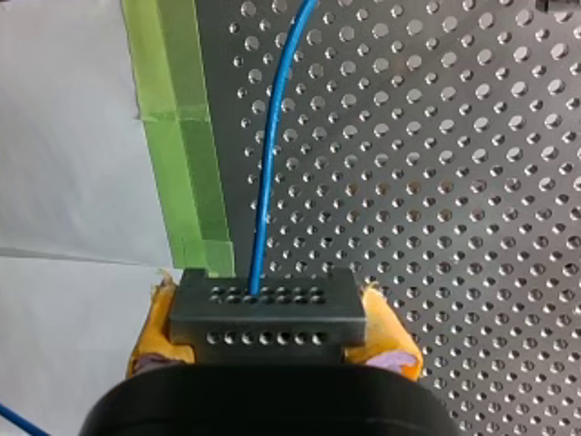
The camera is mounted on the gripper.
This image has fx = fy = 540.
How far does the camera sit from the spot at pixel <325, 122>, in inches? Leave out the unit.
14

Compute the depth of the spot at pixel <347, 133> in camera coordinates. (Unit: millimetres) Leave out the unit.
366

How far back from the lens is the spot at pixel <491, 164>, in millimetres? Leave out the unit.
357

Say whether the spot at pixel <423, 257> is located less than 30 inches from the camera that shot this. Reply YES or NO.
YES

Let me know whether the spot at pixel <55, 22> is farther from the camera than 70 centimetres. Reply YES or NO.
NO

